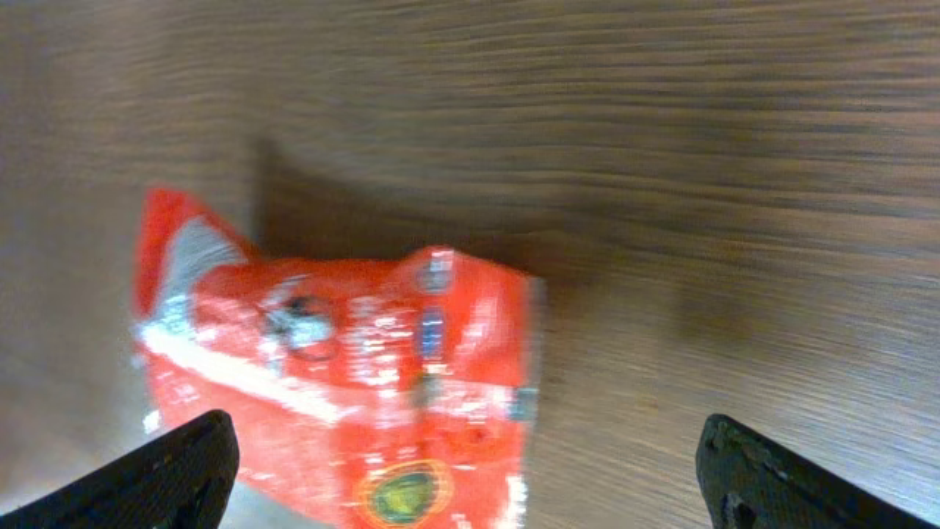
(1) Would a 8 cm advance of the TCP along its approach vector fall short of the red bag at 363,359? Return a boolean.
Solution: false
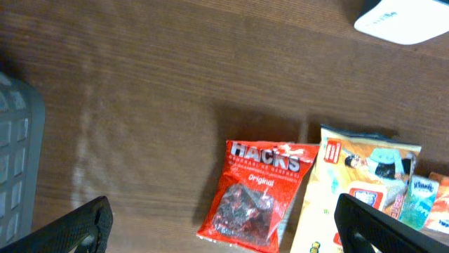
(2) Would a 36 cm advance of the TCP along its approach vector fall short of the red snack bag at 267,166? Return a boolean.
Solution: false
